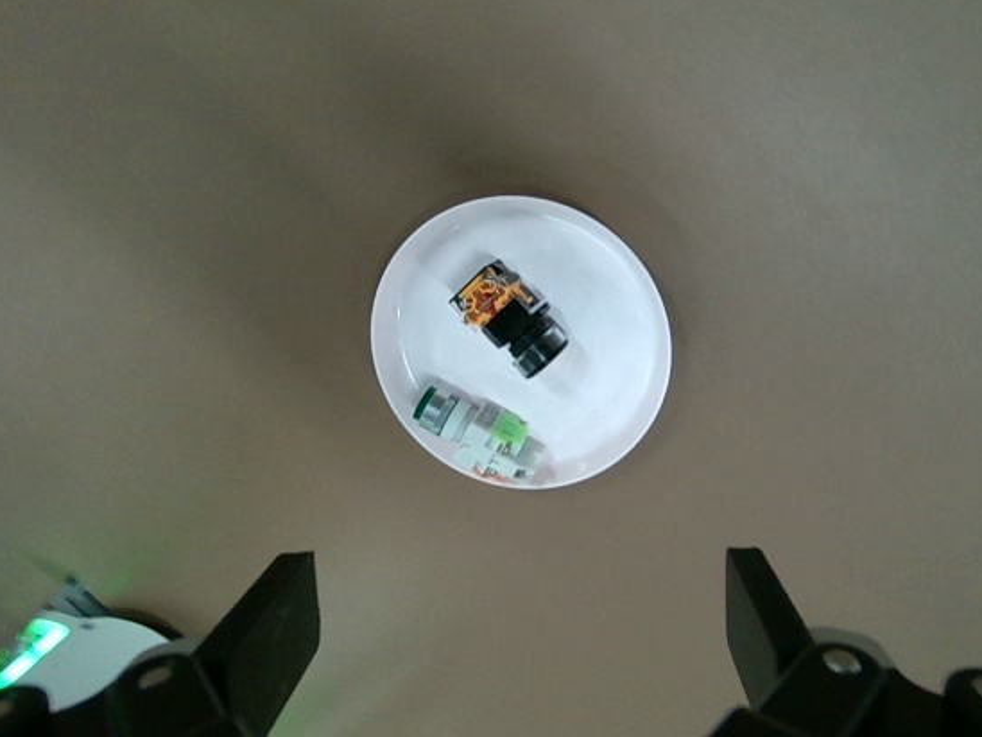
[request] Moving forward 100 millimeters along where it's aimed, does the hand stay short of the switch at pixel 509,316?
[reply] Yes
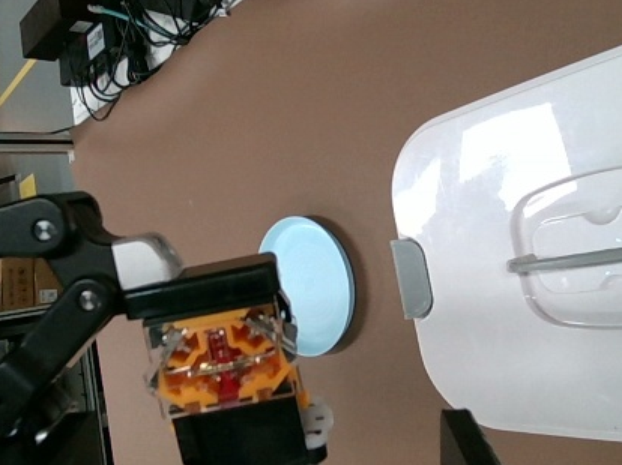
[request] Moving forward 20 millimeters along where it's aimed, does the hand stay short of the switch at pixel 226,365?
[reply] Yes
